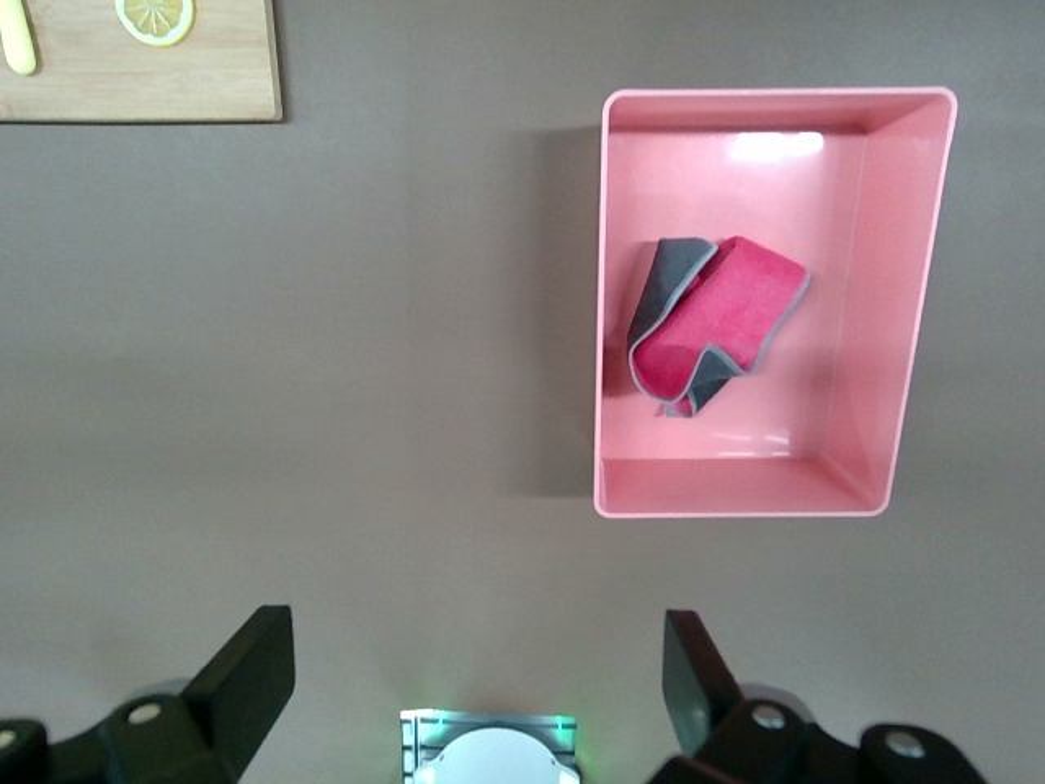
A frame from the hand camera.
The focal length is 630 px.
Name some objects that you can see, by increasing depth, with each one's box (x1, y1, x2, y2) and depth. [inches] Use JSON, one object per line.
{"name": "wooden cutting board", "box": [0, 0, 282, 122], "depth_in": 19.8}
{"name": "pink plastic bin", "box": [594, 88, 957, 518], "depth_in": 21.1}
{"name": "pink gray cloth", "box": [627, 237, 810, 416], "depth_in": 21.1}

